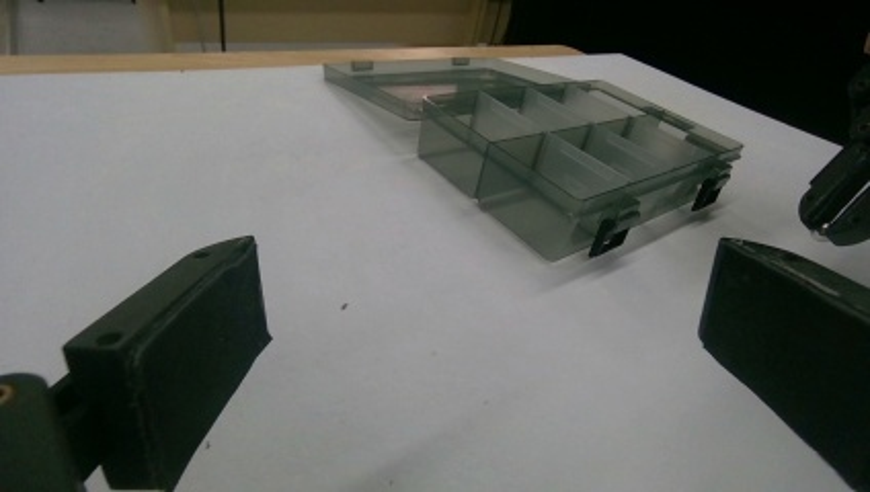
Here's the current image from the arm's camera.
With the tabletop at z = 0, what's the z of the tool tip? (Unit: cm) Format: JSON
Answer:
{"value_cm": 7.8}
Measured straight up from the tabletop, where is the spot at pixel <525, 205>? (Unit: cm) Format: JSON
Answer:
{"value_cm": 2.3}
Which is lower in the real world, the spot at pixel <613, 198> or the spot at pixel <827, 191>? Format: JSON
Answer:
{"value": "spot at pixel <613, 198>"}
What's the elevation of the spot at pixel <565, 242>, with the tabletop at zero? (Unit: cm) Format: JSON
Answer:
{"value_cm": 1.8}
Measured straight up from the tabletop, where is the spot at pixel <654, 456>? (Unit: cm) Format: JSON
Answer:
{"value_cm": 0.0}
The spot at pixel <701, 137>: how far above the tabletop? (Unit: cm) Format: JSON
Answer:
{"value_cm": 4.0}
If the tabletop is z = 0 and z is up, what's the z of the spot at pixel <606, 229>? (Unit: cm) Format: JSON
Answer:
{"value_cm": 2.6}
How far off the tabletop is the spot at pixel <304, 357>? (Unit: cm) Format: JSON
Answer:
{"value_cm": 0.0}
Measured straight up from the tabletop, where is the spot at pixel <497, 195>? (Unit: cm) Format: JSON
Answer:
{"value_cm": 1.8}
